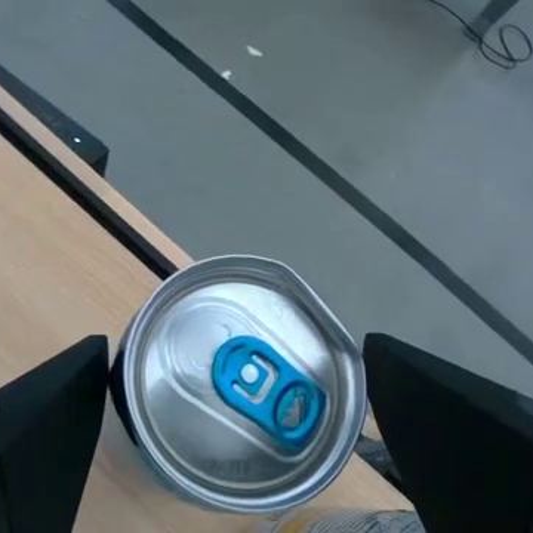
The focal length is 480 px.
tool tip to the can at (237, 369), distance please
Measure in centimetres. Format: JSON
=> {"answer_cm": 0.4}
